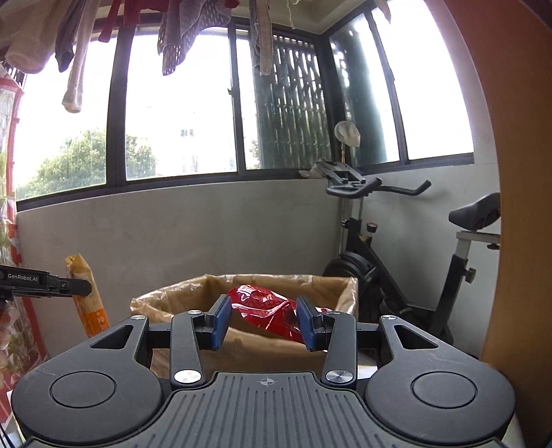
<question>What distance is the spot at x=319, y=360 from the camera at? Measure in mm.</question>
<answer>205 mm</answer>
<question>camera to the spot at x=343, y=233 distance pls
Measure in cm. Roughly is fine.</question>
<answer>159 cm</answer>
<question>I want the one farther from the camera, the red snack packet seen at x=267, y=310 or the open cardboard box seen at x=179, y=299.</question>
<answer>the open cardboard box</answer>
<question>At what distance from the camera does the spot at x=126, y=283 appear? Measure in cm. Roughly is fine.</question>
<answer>114 cm</answer>
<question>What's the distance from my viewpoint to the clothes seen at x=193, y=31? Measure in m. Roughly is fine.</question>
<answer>0.79 m</answer>
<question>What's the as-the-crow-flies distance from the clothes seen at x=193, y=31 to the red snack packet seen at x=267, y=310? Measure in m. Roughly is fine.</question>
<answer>1.17 m</answer>
